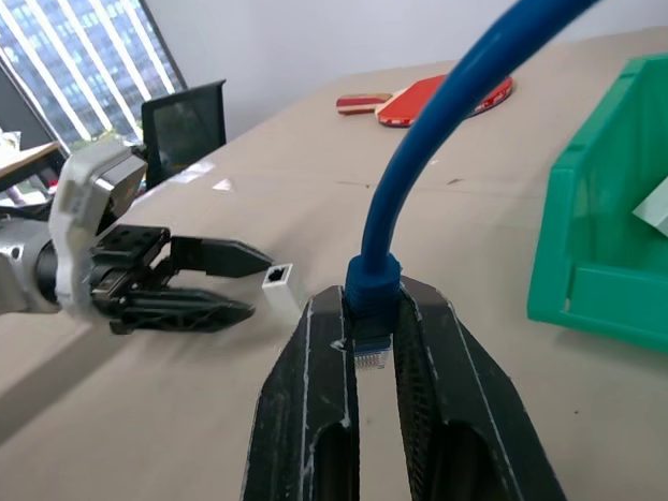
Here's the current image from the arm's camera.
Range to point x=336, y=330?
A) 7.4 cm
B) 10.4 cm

A)

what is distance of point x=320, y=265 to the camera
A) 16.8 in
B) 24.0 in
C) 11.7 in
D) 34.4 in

C)

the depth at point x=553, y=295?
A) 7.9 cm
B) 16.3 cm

B)

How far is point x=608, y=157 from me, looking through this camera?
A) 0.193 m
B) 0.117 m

A)

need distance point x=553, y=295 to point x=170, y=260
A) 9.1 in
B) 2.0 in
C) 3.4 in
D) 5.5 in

A)

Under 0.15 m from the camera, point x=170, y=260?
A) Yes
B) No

B)

